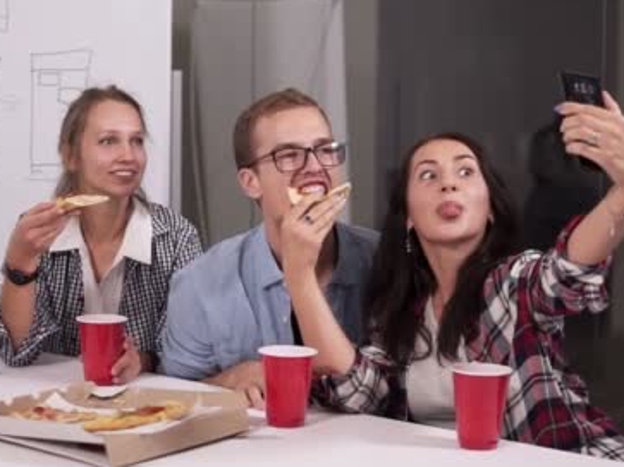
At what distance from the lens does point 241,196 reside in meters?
4.20

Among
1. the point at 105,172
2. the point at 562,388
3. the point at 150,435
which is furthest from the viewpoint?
the point at 105,172

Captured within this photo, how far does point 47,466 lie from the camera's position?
1463mm

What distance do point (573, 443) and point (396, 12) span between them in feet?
7.56

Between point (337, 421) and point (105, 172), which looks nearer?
point (337, 421)

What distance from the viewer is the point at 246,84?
4170mm

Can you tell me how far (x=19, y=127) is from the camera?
3.20 m

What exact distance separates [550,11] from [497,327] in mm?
1786

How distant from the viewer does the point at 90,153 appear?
2581 millimetres

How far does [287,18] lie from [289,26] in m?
0.04

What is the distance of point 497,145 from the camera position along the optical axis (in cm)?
358

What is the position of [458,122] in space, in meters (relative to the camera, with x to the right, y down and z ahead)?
(0.50, -0.38, 3.69)

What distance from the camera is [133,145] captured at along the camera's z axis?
8.40 feet

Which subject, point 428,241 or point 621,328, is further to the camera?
point 621,328

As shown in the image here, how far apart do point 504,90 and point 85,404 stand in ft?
7.37

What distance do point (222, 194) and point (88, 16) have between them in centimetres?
112

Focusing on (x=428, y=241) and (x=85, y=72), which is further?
(x=85, y=72)

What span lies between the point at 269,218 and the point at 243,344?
0.28 m

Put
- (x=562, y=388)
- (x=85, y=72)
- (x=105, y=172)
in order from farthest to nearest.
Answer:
(x=85, y=72) > (x=105, y=172) > (x=562, y=388)

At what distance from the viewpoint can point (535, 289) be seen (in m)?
1.84

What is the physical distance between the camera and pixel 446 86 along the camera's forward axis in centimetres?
372

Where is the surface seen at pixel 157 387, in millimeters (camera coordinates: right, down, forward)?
(-292, 290, 2009)

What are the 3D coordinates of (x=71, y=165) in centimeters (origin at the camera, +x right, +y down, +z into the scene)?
(-62, -18, 274)
